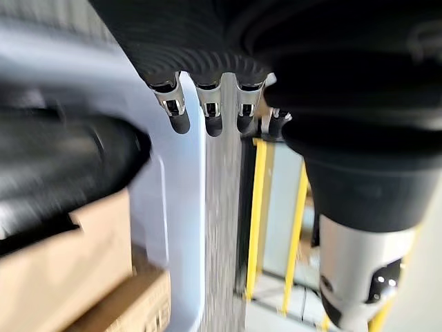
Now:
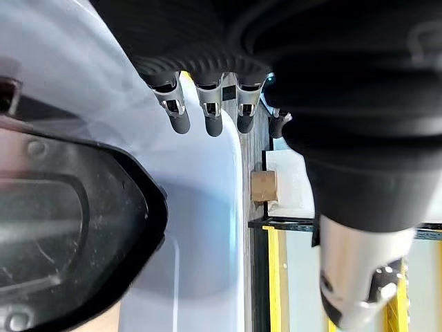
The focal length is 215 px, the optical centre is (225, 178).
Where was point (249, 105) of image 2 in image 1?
on the gripper
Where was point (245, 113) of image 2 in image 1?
on the gripper
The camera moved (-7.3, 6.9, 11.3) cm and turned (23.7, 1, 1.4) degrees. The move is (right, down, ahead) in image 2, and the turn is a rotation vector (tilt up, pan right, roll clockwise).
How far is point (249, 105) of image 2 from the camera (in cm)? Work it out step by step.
In image 1: it moves with the camera, so can't triangulate
Estimated depth ≈ 14.4 cm
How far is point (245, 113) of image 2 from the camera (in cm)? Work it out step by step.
In image 1: it moves with the camera, so can't triangulate
Estimated depth ≈ 15.3 cm
